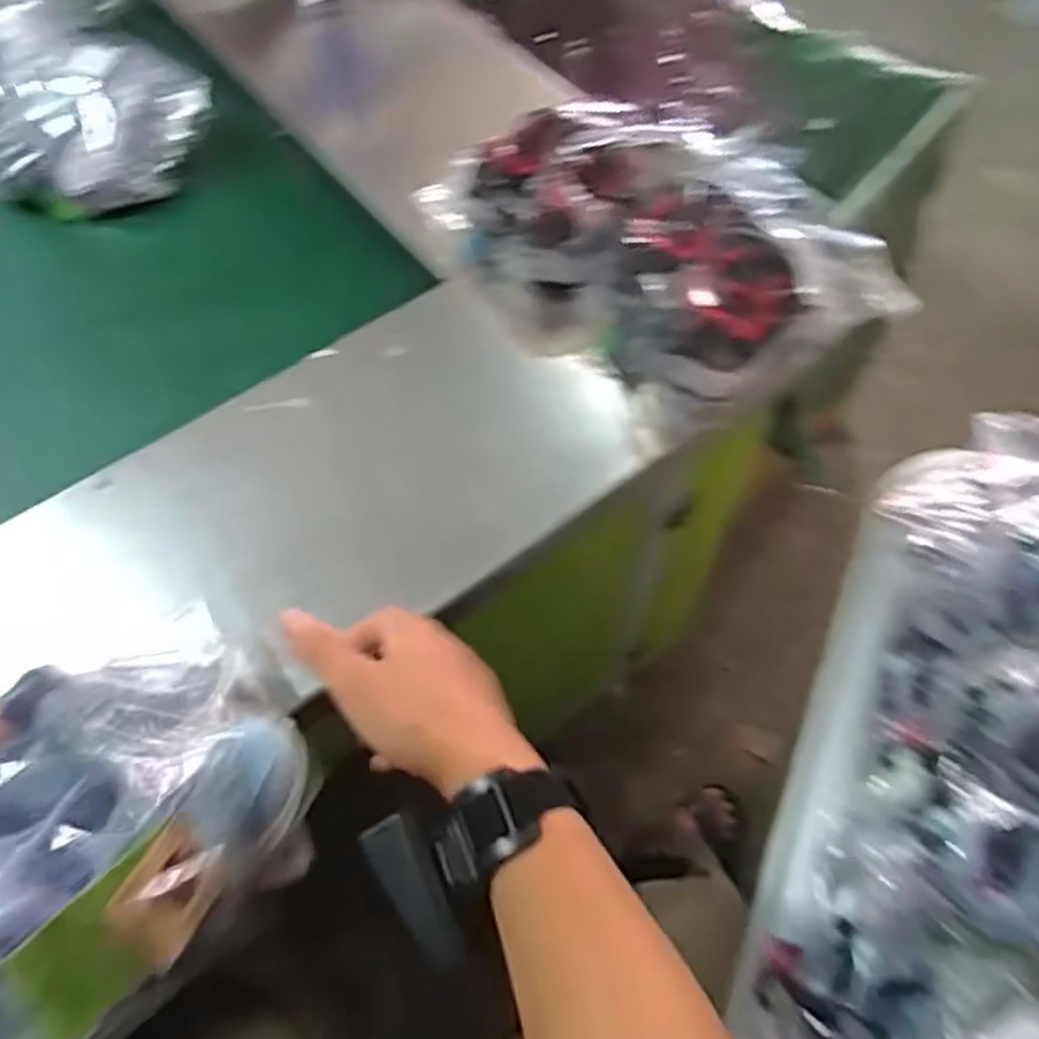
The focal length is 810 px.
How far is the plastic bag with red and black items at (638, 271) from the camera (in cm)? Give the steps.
Opposite edges: (514, 338), (791, 163)
Real size ~ 26.6 cm
Size in the image = sqrt((791 - 514)**2 + (338 - 163)**2) = 328 px
Depth = focal length * real size / size in the image = 810 * 26.6 / 328 = 65.7 cm
